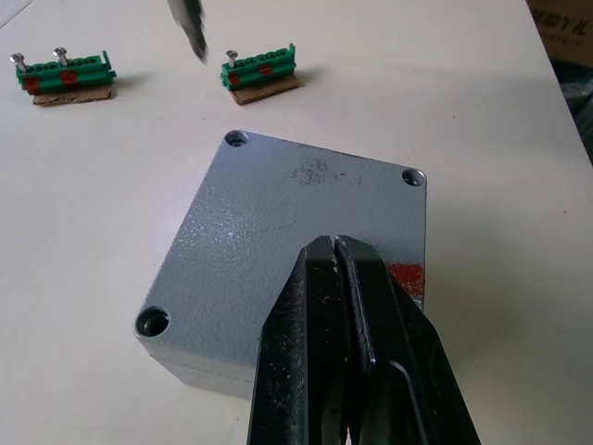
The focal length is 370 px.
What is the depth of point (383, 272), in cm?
7.4
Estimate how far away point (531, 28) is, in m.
0.293
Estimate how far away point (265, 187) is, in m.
0.117
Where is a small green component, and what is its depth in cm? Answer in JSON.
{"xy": [276, 64], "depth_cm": 22.0}
